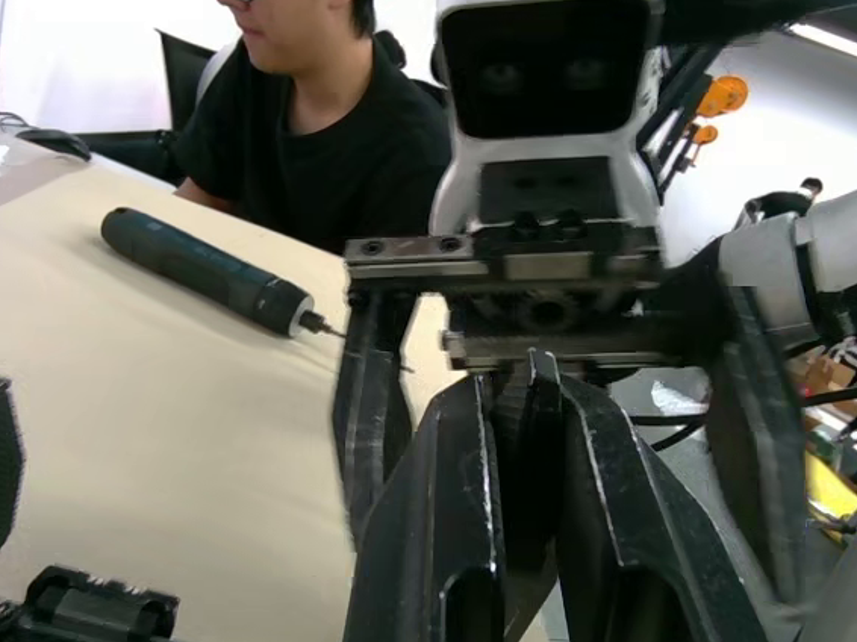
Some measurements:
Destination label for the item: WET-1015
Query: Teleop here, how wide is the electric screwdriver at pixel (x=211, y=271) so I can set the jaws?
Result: Something like 3.9cm.
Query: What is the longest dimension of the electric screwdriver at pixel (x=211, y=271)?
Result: Maybe 19.5cm.
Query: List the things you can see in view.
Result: Robot gripper parts, a pale table, a dark electric screwdriver, a computer mouse, a person in a black shirt, cables and some orange objects on the wall.
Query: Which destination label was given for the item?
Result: The destination label is WET-1015.
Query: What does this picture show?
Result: A close-up view of dark robot gripper parts beside a pale table with a dark power tool on it, while a person in a black shirt sits behind the table.
